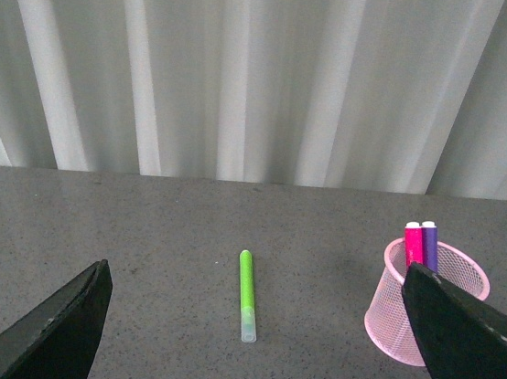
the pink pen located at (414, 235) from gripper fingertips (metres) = 0.297
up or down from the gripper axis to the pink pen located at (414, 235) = down
